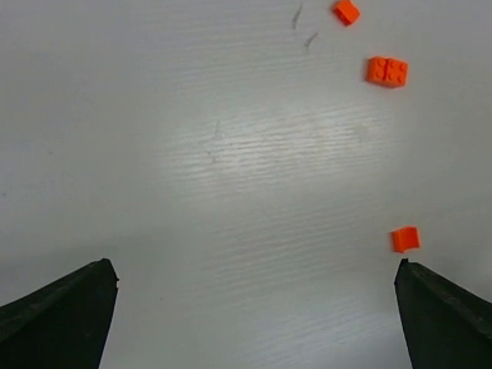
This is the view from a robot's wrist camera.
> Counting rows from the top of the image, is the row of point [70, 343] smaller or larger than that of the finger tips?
Larger
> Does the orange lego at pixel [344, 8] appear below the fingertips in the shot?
No
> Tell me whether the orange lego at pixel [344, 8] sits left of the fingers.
No
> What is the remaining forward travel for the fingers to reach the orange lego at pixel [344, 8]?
0.228 metres
